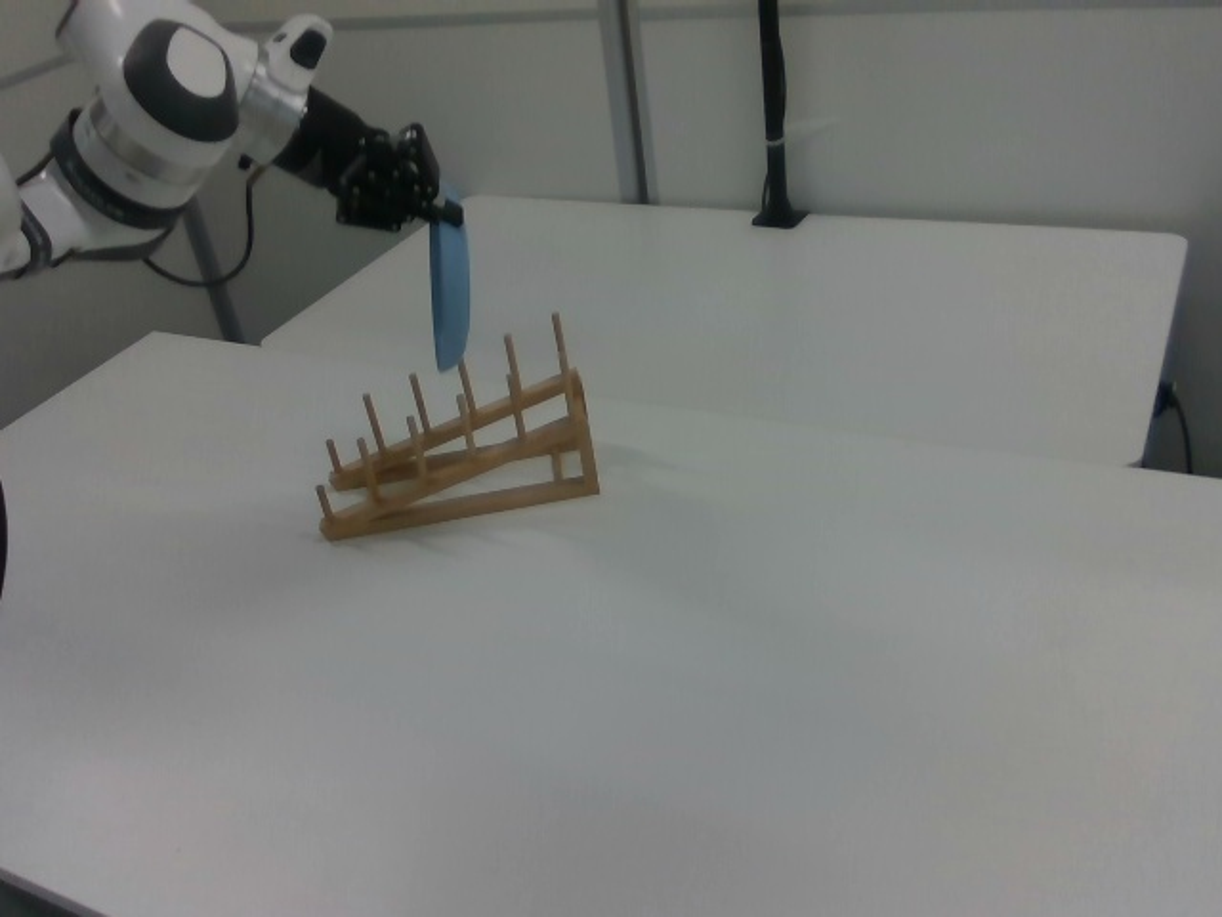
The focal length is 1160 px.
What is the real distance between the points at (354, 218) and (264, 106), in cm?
15.7
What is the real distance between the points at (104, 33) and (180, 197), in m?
0.126
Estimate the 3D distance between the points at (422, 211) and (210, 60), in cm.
25.5
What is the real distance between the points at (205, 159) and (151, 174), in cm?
4.0
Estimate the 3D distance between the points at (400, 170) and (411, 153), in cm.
2.7
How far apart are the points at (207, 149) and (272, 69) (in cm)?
12.1
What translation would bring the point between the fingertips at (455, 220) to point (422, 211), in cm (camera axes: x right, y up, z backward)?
-2.7, 0.4, 2.3
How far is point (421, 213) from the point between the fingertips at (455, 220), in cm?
3.7
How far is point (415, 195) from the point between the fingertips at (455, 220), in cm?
5.7
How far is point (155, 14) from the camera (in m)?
0.879
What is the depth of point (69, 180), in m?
0.869
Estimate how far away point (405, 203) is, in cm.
106.9
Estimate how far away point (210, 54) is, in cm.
87.1
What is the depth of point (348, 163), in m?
0.995
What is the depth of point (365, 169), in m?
1.027
